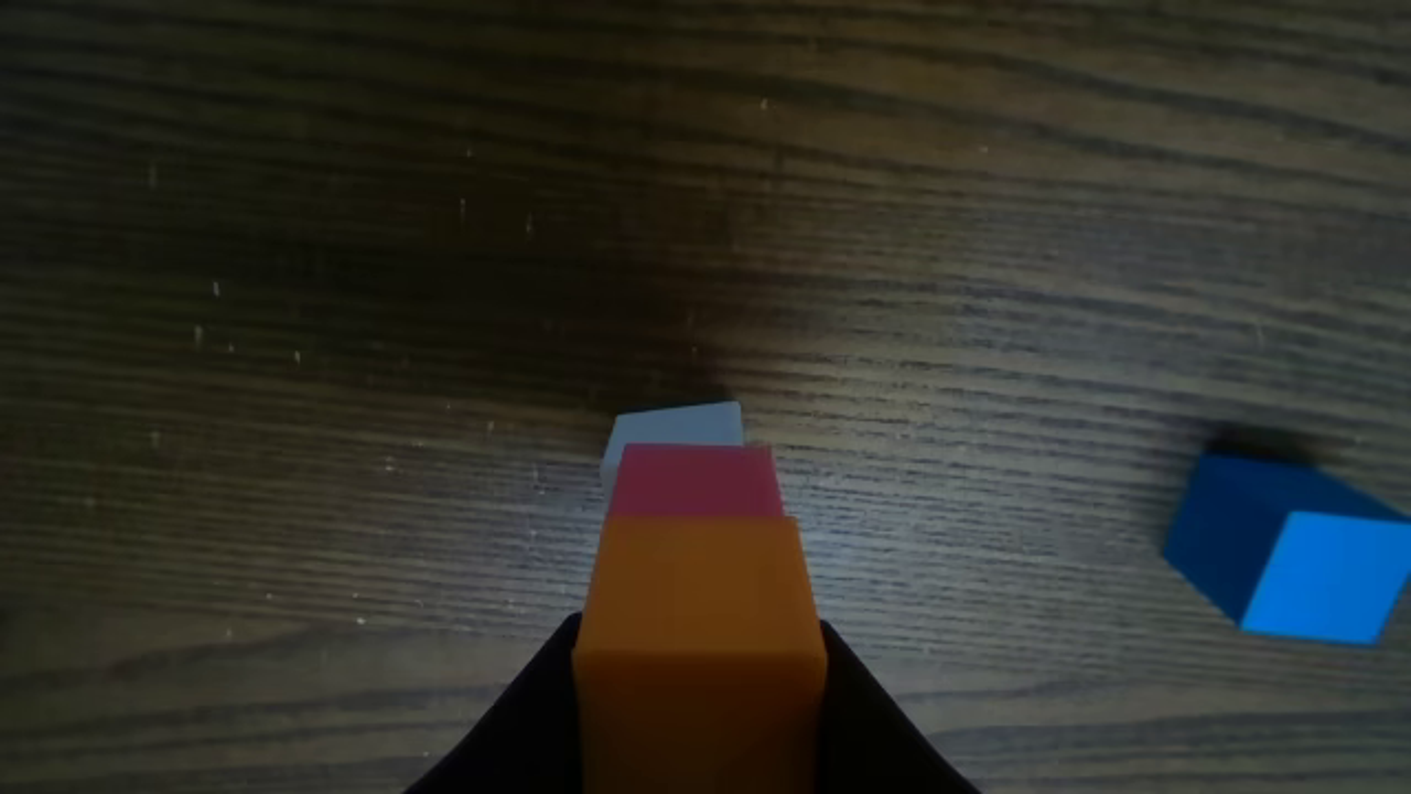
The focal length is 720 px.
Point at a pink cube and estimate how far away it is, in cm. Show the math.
Pixel: (693, 479)
Edges: (616, 478), (777, 480)
Size in the image = sqrt((777 - 616)**2 + (480 - 478)**2) = 161 px
Physical size ~ 2.5 cm
Distance from the camera = focal length * physical size / size in the image = 720 * 2.5 / 161 = 11.2 cm
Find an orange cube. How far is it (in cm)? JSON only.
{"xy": [699, 629], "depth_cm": 7.8}
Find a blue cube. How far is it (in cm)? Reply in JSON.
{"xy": [1284, 548], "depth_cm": 12.9}
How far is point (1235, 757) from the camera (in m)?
0.178
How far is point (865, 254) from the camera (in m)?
0.140
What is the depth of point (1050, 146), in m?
0.133
